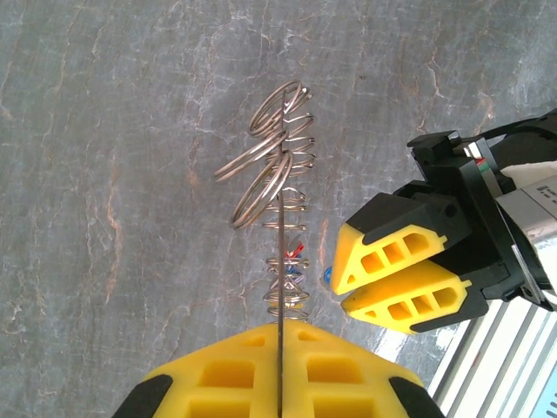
Pixel 47,219 is at a depth of 429 mm.
Relative to pixel 351,354, pixel 389,91 is further back by 336 mm.
Ranking pixel 112,364 and pixel 493,282 by depth, the farther comes out as pixel 112,364.
